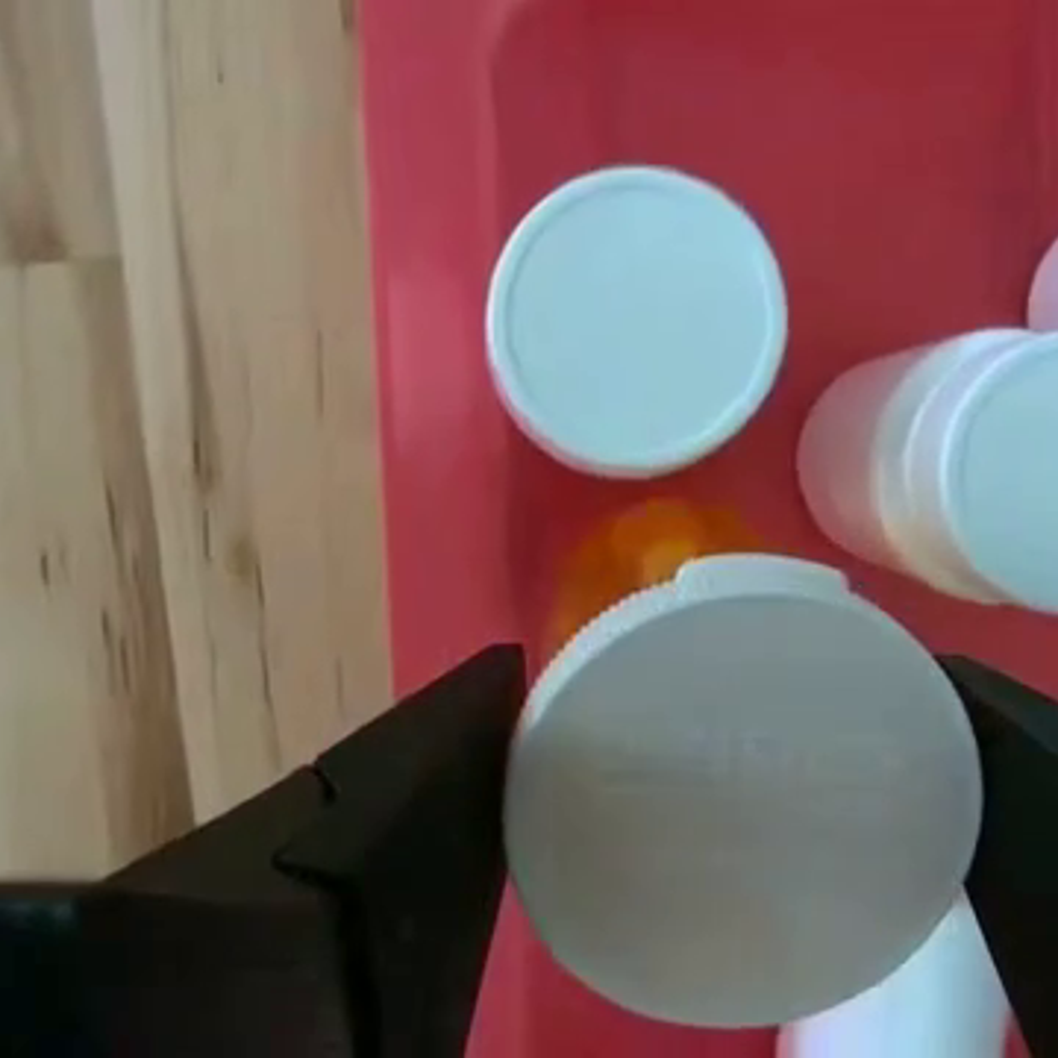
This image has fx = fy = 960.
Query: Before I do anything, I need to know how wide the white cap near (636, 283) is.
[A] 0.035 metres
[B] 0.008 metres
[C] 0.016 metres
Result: [A]
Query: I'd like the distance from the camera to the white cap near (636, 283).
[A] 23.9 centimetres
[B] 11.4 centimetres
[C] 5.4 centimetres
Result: [B]
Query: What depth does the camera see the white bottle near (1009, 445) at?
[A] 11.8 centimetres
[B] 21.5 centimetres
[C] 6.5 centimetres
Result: [A]
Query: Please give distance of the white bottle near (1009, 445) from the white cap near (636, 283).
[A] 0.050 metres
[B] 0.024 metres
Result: [A]
